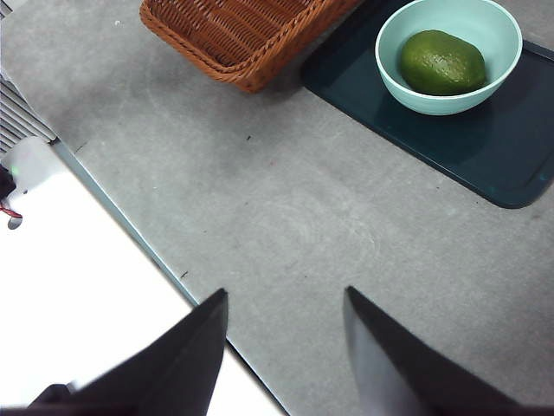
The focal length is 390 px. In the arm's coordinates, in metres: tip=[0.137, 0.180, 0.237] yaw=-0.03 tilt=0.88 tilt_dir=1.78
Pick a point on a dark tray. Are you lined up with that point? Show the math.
Dark tray: pixel (510, 157)
Spot straight below the gripper: (357, 365)
Error right in the image ~ 0.147 m
Error up in the image ~ 0.167 m
Image right, in the arm's axes = (cos(yaw), sin(yaw)) = (cos(-0.03), sin(-0.03)) = (1.000, -0.030)
Image up, in the arm's axes = (-sin(yaw), cos(yaw)) = (0.030, 1.000)
Move = error right * image right + error up * image up = 0.147 * (1.000, -0.030) + 0.167 * (0.030, 1.000) = (0.152, 0.163) m
Goal = tip + move = (0.137, 0.180) + (0.152, 0.163) = (0.289, 0.343) m
Length of the move = sqrt(0.152**2 + 0.163**2) = 0.223 m
Lined up (within 0.02 m)? 0.223 >= 0.02, so no
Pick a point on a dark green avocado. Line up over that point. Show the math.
Dark green avocado: pixel (441, 61)
Spot straight below the gripper: (357, 365)
Error right in the image ~ 0.098 m
Error up in the image ~ 0.240 m
Image right, in the arm's axes = (cos(yaw), sin(yaw)) = (cos(-0.03), sin(-0.03)) = (1.000, -0.030)
Image up, in the arm's axes = (-sin(yaw), cos(yaw)) = (0.030, 1.000)
Move = error right * image right + error up * image up = 0.098 * (1.000, -0.030) + 0.240 * (0.030, 1.000) = (0.105, 0.237) m
Goal = tip + move = (0.137, 0.180) + (0.105, 0.237) = (0.242, 0.417) m
Length of the move = sqrt(0.105**2 + 0.237**2) = 0.259 m
Lined up before the move (within 0.02 m)? 0.259 >= 0.02, so no
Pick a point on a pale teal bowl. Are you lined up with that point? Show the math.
Pale teal bowl: pixel (389, 69)
Spot straight below the gripper: (357, 365)
Error right in the image ~ 0.055 m
Error up in the image ~ 0.257 m
Image right, in the arm's axes = (cos(yaw), sin(yaw)) = (cos(-0.03), sin(-0.03)) = (1.000, -0.030)
Image up, in the arm's axes = (-sin(yaw), cos(yaw)) = (0.030, 1.000)
Move = error right * image right + error up * image up = 0.055 * (1.000, -0.030) + 0.257 * (0.030, 1.000) = (0.063, 0.255) m
Goal = tip + move = (0.137, 0.180) + (0.063, 0.255) = (0.200, 0.435) m
Length of the move = sqrt(0.063**2 + 0.255**2) = 0.263 m
Lined up (within 0.02 m)? 0.263 >= 0.02, so no
